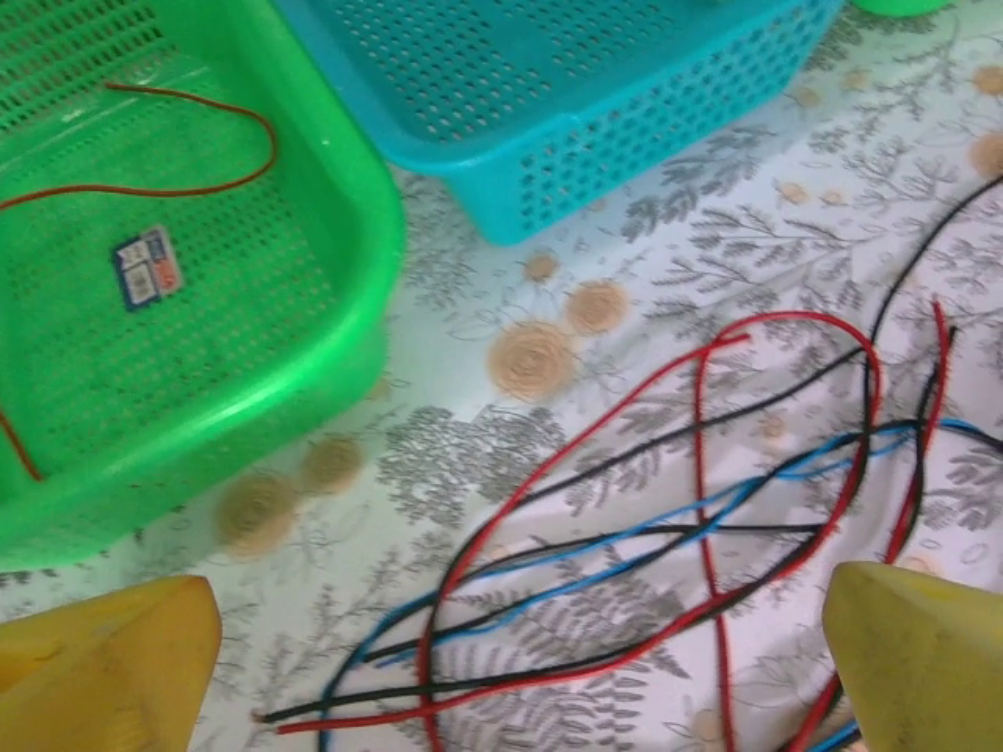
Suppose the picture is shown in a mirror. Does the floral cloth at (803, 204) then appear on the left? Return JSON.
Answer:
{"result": "yes"}
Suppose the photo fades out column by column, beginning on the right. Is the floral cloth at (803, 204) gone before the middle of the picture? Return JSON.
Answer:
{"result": "yes"}
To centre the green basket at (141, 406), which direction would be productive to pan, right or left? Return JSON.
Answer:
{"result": "left"}
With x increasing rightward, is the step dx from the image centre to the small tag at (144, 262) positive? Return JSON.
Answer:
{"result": "no"}
